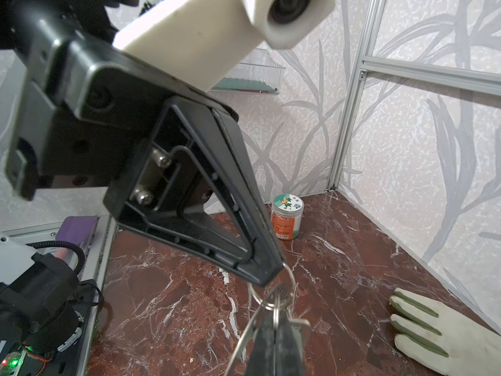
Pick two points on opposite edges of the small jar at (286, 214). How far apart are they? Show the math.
Actual size ≈ 11.3 cm
Opposite edges: (286, 239), (287, 194)
Size in pixels = √((287 − 286)² + (239 − 194)²) = 45 px
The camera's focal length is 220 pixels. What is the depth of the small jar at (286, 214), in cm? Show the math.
Depth = focal length × actual size / size in pixels = 220 × 11.3 / 45 = 55.2 cm
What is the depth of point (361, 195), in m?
0.776
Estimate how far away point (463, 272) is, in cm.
51.9
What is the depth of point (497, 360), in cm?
38.6
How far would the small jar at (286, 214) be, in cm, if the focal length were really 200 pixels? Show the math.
Depth = focal length × actual size / size in pixels = 200 × 11.3 / 45 = 50.2 cm
